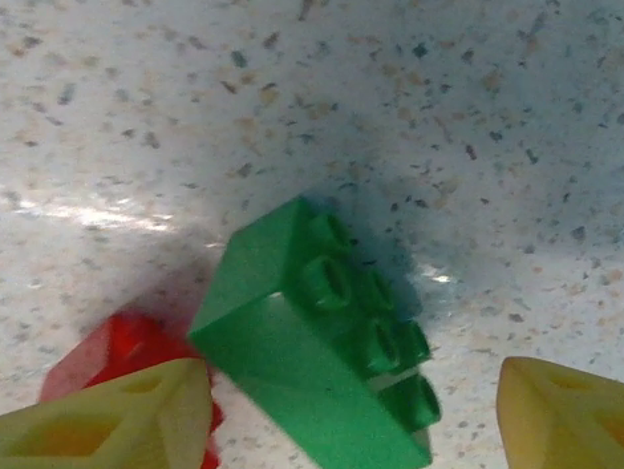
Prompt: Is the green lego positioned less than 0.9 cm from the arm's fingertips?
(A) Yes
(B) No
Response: B

